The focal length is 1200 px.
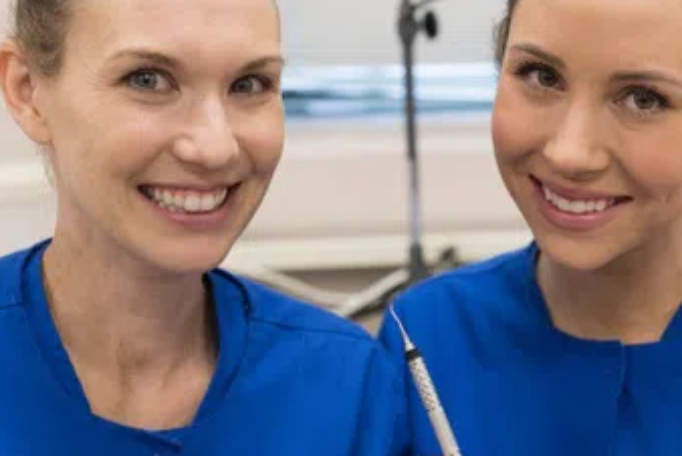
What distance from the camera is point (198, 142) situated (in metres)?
0.96

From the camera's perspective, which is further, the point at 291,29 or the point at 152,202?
the point at 291,29

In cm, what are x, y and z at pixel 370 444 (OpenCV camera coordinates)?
(3, 20, 109)

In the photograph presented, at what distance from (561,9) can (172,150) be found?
341mm

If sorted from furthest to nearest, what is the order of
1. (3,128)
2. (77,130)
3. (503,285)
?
(3,128) > (503,285) > (77,130)

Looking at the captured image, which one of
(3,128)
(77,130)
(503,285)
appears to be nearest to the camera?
(77,130)

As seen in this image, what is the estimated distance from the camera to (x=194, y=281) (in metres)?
1.10

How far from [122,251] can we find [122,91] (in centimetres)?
15

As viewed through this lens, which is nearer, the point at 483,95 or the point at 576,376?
the point at 576,376

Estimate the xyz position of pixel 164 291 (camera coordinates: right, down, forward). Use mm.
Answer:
(-152, 56, 1072)

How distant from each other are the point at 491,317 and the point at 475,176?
3.06 ft

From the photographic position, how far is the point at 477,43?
226 centimetres

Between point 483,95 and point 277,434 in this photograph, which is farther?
point 483,95

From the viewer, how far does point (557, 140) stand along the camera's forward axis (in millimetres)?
1006

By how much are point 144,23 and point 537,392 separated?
480mm

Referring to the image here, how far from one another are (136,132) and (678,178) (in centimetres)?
45

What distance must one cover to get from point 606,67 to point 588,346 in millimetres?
268

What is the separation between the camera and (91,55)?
3.21ft

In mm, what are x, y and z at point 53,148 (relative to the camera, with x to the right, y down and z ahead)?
(-234, -65, 1027)

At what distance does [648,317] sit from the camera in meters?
1.11

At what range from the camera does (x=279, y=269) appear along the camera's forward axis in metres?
2.05

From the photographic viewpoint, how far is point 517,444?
110 centimetres

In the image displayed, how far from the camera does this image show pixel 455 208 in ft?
6.82
